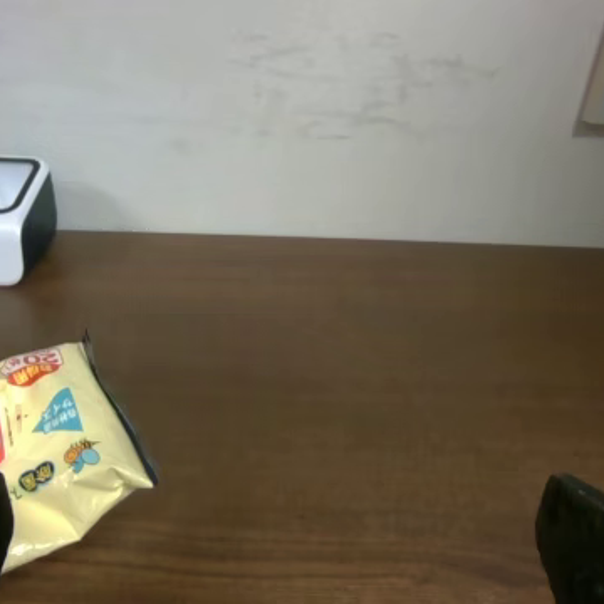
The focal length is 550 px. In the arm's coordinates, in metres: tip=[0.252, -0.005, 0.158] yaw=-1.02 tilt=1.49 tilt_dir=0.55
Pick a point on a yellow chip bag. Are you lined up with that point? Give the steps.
Yellow chip bag: pixel (26, 418)
Spot straight below the gripper: below the picture
Gap right in the picture ~ -0.128 m
Gap up in the picture ~ 0.156 m
Picture right, in the arm's axes = (cos(yaw), sin(yaw)) = (cos(-1.02), sin(-1.02)) = (0.523, -0.852)
Picture up, in the arm's axes = (-sin(yaw), cos(yaw)) = (0.852, 0.523)
Move = gap right * picture right + gap up * picture up = -0.128 * (0.523, -0.852) + 0.156 * (0.852, 0.523) = (0.066, 0.191) m
Target = tip + move = (0.252, -0.005) + (0.066, 0.191) = (0.318, 0.186) m
Length of the move = sqrt(0.066**2 + 0.191**2) = 0.202 m
Lined up (within 0.02 m)? 0.202 >= 0.02, so no
